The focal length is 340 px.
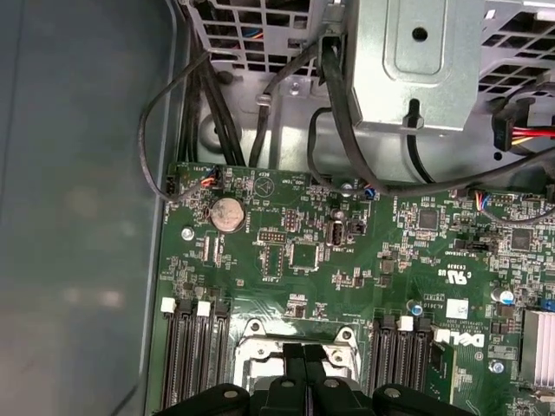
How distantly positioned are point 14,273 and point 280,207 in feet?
0.458

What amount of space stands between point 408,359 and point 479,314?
5.2cm

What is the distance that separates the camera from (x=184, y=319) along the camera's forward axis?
0.200 metres

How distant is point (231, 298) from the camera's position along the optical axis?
209 millimetres

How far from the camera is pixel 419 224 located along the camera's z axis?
21.0 centimetres

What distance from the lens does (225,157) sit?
0.223 m

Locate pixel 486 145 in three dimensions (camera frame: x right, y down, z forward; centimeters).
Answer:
(13.9, -4.5, 22.5)

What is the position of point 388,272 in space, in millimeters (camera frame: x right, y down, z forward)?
(67, 36, 208)

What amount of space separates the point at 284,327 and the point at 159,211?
0.338 ft

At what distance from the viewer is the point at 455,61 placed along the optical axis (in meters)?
0.130

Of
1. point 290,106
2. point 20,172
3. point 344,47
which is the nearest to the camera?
point 20,172

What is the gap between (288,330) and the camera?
8.21 inches

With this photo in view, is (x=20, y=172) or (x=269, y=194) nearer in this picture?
(x=20, y=172)

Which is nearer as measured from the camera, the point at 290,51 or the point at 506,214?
the point at 290,51

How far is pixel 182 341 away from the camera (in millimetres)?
206

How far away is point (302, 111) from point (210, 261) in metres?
0.114

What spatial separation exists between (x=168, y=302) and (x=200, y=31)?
14.7 cm

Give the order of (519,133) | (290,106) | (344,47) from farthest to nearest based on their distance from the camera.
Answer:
(290,106)
(519,133)
(344,47)

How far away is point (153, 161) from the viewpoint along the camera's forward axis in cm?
19.5

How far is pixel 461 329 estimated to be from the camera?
20.8 centimetres

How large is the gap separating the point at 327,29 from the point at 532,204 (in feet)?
0.539

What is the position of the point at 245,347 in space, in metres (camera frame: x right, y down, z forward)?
(-0.019, 0.081, 0.206)

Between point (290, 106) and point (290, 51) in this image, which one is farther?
point (290, 106)
